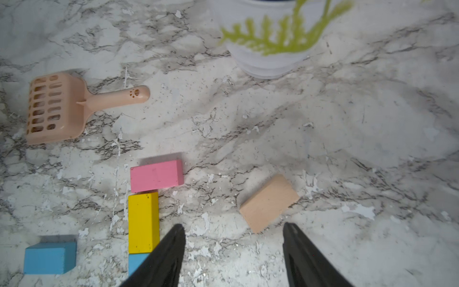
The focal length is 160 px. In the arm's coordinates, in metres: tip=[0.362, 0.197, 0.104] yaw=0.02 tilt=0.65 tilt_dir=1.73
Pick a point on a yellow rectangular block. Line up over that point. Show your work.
Yellow rectangular block: at (142, 203)
Spot straight below the gripper: (239, 206)
Gap right in the picture ~ -0.114 m
Gap up in the picture ~ 0.000 m
Picture right, in the arm's axes = (cos(yaw), sin(yaw)) = (cos(0.02), sin(0.02)) = (1.000, 0.020)
Picture up, in the arm's axes = (-sin(yaw), cos(yaw)) = (-0.020, 1.000)
Move = gap right * picture right + gap up * picture up = -0.114 * (1.000, 0.020) + 0.000 * (-0.020, 1.000) = (-0.114, -0.002) m
Goal = tip + move = (0.362, 0.197) + (-0.114, -0.002) = (0.248, 0.195) m
Length of the move = sqrt((-0.114)**2 + (-0.002)**2) = 0.114 m
Lined up to begin with (within 0.02 m)? 0.114 >= 0.02, so no
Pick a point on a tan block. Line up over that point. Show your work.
Tan block: at (276, 195)
Spot straight below the gripper: (239, 206)
Gap right in the picture ~ 0.039 m
Gap up in the picture ~ 0.012 m
Picture right, in the arm's axes = (cos(yaw), sin(yaw)) = (cos(0.02), sin(0.02)) = (1.000, 0.020)
Picture up, in the arm's axes = (-sin(yaw), cos(yaw)) = (-0.020, 1.000)
Move = gap right * picture right + gap up * picture up = 0.039 * (1.000, 0.020) + 0.012 * (-0.020, 1.000) = (0.039, 0.013) m
Goal = tip + move = (0.362, 0.197) + (0.039, 0.013) = (0.401, 0.210) m
Length of the move = sqrt(0.039**2 + 0.013**2) = 0.041 m
Lined up to begin with (within 0.02 m)? 0.041 >= 0.02, so no
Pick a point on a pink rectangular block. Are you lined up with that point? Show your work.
Pink rectangular block: at (156, 175)
Spot straight below the gripper: (239, 206)
Gap right in the picture ~ -0.097 m
Gap up in the picture ~ 0.031 m
Picture right, in the arm's axes = (cos(yaw), sin(yaw)) = (cos(0.02), sin(0.02)) = (1.000, 0.020)
Picture up, in the arm's axes = (-sin(yaw), cos(yaw)) = (-0.020, 1.000)
Move = gap right * picture right + gap up * picture up = -0.097 * (1.000, 0.020) + 0.031 * (-0.020, 1.000) = (-0.098, 0.029) m
Goal = tip + move = (0.362, 0.197) + (-0.098, 0.029) = (0.264, 0.226) m
Length of the move = sqrt((-0.098)**2 + 0.029**2) = 0.102 m
Lined up (within 0.02 m)? 0.102 >= 0.02, so no
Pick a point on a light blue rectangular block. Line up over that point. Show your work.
Light blue rectangular block: at (48, 258)
Spot straight below the gripper: (239, 206)
Gap right in the picture ~ -0.233 m
Gap up in the picture ~ -0.062 m
Picture right, in the arm's axes = (cos(yaw), sin(yaw)) = (cos(0.02), sin(0.02)) = (1.000, 0.020)
Picture up, in the arm's axes = (-sin(yaw), cos(yaw)) = (-0.020, 1.000)
Move = gap right * picture right + gap up * picture up = -0.233 * (1.000, 0.020) + (-0.062) * (-0.020, 1.000) = (-0.232, -0.067) m
Goal = tip + move = (0.362, 0.197) + (-0.232, -0.067) = (0.130, 0.130) m
Length of the move = sqrt((-0.232)**2 + (-0.067)**2) = 0.241 m
Lined up to begin with (within 0.02 m)? 0.241 >= 0.02, so no
